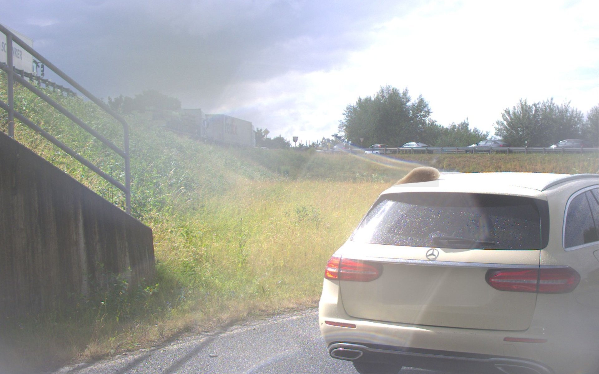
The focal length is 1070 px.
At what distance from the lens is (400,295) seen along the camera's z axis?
6448 mm

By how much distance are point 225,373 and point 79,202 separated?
443cm

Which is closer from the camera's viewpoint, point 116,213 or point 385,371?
point 385,371

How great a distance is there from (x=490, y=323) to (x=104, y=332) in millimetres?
4626

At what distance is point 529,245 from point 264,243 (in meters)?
13.1

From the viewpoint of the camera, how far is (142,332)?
32.1ft

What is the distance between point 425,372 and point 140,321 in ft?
16.3

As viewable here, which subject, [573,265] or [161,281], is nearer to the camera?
[573,265]

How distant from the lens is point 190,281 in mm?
13182

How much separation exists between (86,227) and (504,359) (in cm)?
679

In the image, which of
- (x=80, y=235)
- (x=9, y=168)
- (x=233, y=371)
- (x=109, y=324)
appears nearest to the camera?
(x=233, y=371)

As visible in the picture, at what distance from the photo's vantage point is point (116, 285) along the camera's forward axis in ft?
37.0

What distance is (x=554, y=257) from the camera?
6.19 meters

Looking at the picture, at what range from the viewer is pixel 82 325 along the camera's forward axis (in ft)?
34.9

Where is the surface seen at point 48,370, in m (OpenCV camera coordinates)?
(-1.87, 1.40, 8.03)

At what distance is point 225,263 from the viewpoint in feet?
49.3

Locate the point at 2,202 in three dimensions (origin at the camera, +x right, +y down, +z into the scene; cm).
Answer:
(-298, 19, 1078)

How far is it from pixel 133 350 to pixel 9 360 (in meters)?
1.06

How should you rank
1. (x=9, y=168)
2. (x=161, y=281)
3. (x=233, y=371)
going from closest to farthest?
(x=233, y=371), (x=9, y=168), (x=161, y=281)

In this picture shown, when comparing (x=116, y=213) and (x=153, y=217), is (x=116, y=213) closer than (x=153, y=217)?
Yes

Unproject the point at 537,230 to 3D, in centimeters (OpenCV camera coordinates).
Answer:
(141, 28, 628)

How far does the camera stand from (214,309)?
1100 cm

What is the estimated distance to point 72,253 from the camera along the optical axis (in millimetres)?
11617
